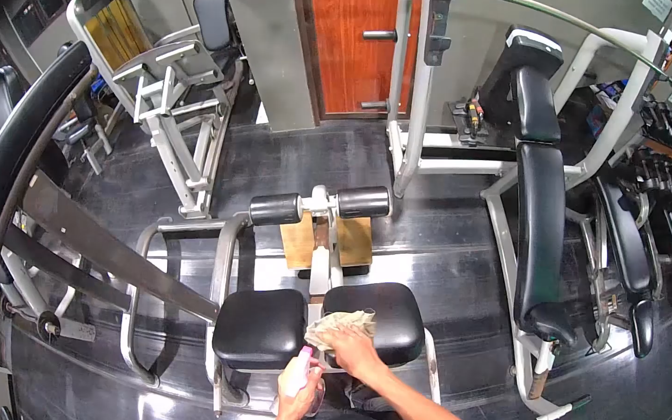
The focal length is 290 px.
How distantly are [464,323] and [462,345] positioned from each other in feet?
0.383

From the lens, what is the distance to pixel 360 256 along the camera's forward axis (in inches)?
54.54

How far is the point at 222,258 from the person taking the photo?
52.51 inches

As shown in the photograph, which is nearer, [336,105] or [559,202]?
[559,202]

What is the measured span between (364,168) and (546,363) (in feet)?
4.891

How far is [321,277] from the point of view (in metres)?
0.919

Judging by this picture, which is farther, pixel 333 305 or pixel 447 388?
pixel 447 388

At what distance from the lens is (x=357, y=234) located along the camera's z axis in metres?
1.357

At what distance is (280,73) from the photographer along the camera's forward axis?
4.998 feet

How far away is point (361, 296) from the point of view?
696 mm

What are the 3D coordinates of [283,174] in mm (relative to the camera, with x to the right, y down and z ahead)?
(-325, -223, 1756)

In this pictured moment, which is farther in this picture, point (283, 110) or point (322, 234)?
point (283, 110)

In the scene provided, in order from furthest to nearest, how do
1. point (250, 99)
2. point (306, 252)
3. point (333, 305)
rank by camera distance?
point (250, 99), point (306, 252), point (333, 305)

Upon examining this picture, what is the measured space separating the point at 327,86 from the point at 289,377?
65.72 inches

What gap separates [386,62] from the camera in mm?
1491

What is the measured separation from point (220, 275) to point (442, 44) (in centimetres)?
133.3

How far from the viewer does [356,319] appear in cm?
62.1

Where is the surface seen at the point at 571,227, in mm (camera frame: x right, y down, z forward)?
(1554, 85, 1420)

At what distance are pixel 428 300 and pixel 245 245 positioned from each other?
3.427 ft

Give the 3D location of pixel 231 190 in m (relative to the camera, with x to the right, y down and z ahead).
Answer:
(-0.687, -0.136, 1.783)

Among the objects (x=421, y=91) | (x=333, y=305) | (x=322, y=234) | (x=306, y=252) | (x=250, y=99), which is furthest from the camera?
(x=250, y=99)

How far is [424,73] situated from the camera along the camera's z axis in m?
0.865

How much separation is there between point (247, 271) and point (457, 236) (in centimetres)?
120.9
